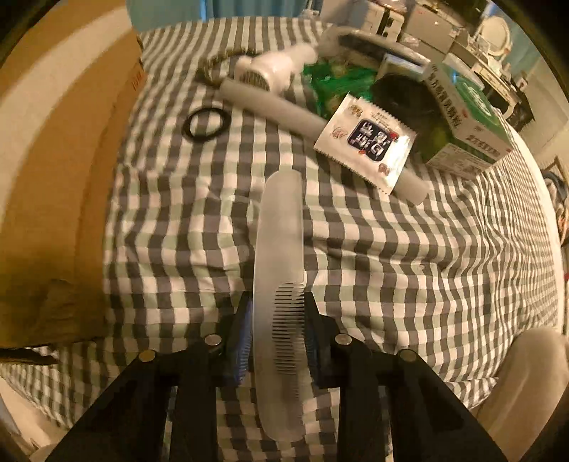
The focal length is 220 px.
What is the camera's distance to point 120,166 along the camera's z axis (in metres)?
0.131

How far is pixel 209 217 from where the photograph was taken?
122 mm

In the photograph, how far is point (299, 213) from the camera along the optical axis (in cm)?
12.3

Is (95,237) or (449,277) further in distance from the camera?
(449,277)

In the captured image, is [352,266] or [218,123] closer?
[352,266]

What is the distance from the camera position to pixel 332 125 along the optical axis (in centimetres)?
13.4

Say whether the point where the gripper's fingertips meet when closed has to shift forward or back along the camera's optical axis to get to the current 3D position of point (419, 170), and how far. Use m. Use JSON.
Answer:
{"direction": "forward", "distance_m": 0.025}

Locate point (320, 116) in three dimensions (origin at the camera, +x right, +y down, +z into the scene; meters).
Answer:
(0.036, -0.102, 0.154)

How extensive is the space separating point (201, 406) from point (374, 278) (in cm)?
11.6

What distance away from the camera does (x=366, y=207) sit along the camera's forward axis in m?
0.138

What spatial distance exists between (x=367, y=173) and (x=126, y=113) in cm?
20.6

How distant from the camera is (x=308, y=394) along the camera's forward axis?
0.329 ft

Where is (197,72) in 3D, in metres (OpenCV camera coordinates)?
(-0.082, -0.177, 0.165)

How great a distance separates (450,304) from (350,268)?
91 millimetres

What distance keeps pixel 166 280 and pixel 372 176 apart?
0.146m

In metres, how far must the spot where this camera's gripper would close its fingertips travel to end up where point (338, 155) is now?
0.103

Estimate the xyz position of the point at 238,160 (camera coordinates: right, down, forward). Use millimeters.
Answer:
(-25, -56, 139)

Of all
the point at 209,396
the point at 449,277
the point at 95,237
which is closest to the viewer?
the point at 209,396

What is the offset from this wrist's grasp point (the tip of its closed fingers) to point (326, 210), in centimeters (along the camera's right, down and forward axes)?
(3.2, -5.5, 0.2)

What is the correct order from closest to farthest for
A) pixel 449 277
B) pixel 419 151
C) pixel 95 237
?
pixel 95 237
pixel 449 277
pixel 419 151

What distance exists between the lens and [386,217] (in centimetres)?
13.6

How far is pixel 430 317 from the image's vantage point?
117 millimetres

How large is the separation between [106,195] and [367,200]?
0.185 m

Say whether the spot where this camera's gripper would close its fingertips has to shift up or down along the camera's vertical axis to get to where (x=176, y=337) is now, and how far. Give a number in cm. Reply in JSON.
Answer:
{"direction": "down", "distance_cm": 1.9}

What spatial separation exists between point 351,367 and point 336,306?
0.193ft

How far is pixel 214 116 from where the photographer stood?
0.492ft
